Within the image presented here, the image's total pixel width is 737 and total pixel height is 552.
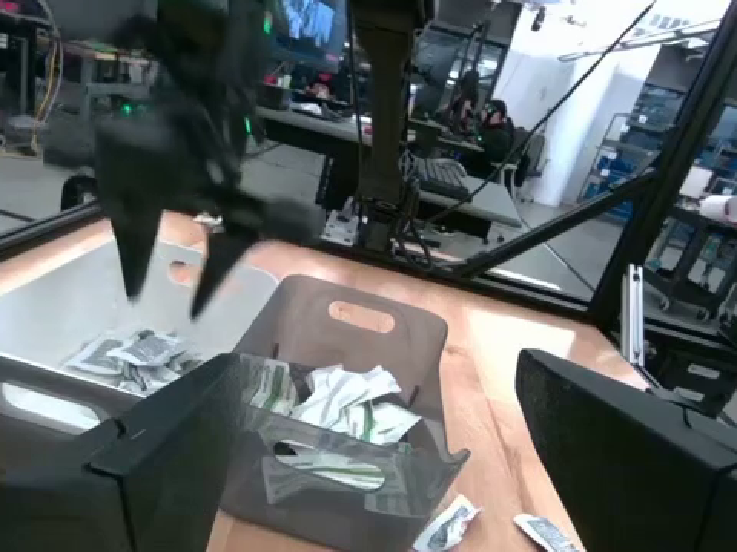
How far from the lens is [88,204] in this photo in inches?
24.82

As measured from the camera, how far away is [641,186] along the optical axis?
751 millimetres

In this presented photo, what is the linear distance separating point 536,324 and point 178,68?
0.612 metres

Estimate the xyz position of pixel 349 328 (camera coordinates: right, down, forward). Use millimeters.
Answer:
(-18, 46, 433)

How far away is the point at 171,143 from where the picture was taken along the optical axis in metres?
0.239

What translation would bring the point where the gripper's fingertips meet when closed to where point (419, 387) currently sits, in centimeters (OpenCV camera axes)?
(4.2, 7.5, 31.9)

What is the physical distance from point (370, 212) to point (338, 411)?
0.441 metres

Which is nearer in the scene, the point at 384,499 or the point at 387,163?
the point at 384,499

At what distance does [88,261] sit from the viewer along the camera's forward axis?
36.0cm

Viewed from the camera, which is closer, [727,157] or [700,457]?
[700,457]

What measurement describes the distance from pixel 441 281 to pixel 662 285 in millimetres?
3365

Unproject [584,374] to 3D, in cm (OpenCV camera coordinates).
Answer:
(3.8, 1.8, 9.1)

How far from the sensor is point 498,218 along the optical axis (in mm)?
1130

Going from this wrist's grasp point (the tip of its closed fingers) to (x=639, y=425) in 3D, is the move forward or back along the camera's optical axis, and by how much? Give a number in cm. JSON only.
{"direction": "back", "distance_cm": 3.8}

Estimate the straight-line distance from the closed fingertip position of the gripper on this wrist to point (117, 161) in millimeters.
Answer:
205

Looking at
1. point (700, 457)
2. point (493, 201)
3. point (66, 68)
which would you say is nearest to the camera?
point (700, 457)

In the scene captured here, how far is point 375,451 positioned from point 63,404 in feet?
0.532

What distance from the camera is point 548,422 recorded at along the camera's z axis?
0.310 feet

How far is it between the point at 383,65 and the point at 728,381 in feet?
2.347

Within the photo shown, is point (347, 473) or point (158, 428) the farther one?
point (347, 473)

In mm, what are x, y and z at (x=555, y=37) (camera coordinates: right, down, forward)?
(1482, -1910, 4098)

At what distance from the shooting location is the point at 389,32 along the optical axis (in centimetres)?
53.5

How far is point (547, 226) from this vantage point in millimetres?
778

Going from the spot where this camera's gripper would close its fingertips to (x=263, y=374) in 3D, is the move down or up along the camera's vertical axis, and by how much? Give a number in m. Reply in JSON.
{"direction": "down", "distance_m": 0.052}

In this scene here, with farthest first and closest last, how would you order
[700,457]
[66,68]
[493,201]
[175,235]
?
1. [66,68]
2. [493,201]
3. [175,235]
4. [700,457]

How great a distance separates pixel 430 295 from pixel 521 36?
4.049 meters

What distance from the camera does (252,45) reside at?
290 millimetres
